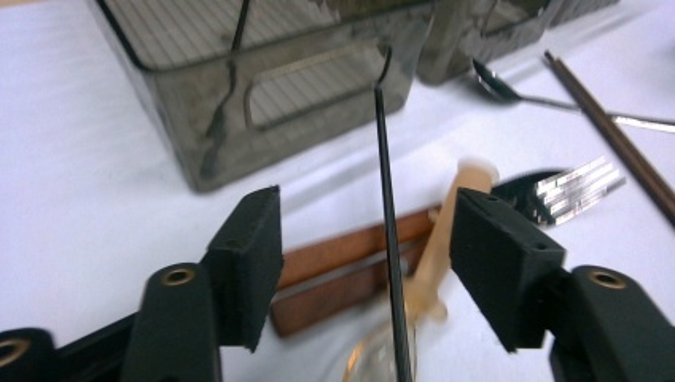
I want to know how far the fork located at (567,187) is from the camera. Report lengths in centimetres. Around 21.1 centimeters.
I want to know how far the surface at (505,244) is from the camera. Report lengths in centimetres. Around 7.6 centimeters.
I want to know how far the black chopstick located at (386,215) is from the camera. Report lengths in centimetres. Around 16.1 centimeters.
I want to know how far the surface at (655,124) is from the camera. Report lengths in centimetres. Around 25.9 centimeters.
I want to know how far the surface at (304,306) is from the camera. Report lengths in centimetres. Around 14.3 centimeters.
I want to know how far the surface at (398,101) is from the camera. Report lengths in centimetres. Around 22.6 centimeters.
Estimate the distance that separates the fork located at (567,187) and the black chopstick located at (386,215). Report lengths in centimetres. Around 12.9 centimeters.
How do the surface at (472,349) and the surface at (285,139) compare, which is closer to the camera? The surface at (472,349).
